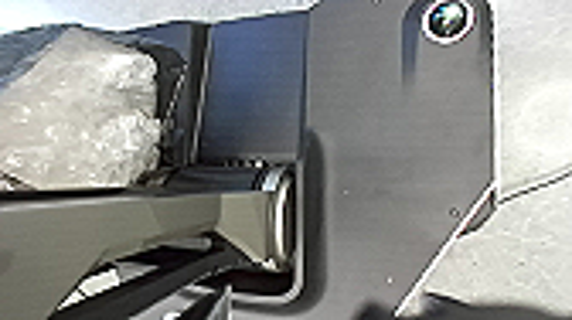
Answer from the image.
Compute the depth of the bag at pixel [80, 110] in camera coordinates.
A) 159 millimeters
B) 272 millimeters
B
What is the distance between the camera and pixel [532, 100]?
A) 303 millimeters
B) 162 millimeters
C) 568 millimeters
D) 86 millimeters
C
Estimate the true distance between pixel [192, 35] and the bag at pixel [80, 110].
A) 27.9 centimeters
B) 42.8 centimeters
A
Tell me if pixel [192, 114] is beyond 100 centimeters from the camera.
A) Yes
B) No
B
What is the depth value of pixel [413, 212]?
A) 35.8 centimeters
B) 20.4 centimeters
A
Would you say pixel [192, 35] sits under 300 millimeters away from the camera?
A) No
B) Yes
A
